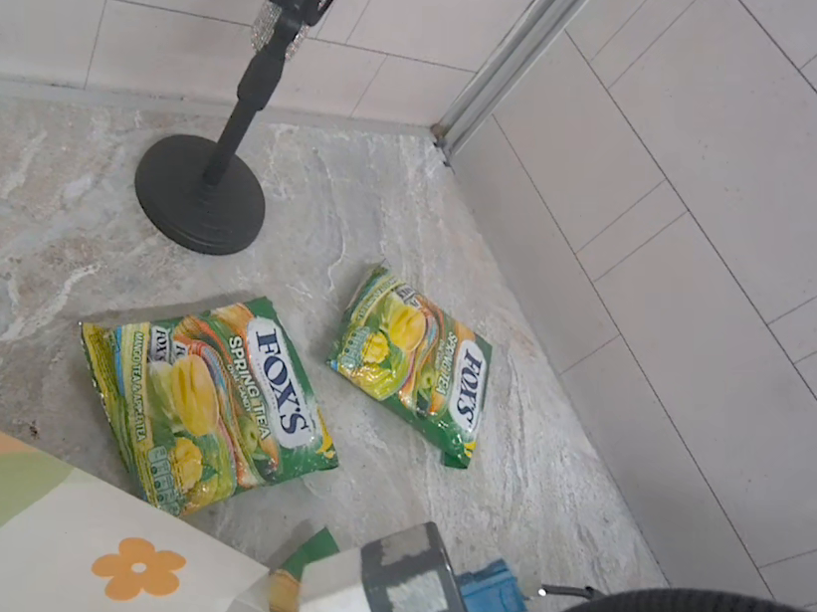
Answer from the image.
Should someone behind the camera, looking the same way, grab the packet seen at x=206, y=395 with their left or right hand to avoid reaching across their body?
left
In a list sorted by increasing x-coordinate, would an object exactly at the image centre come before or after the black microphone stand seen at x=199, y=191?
after
